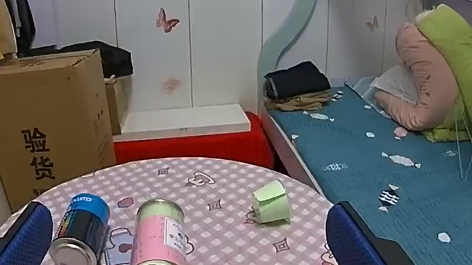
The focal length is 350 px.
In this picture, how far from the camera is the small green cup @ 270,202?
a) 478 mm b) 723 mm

a

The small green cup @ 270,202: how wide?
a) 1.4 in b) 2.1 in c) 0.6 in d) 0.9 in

b

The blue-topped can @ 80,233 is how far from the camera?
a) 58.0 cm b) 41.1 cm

b

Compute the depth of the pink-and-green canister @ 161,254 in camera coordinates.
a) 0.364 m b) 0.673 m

a

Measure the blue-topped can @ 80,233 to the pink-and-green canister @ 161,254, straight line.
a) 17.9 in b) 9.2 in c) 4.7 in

c

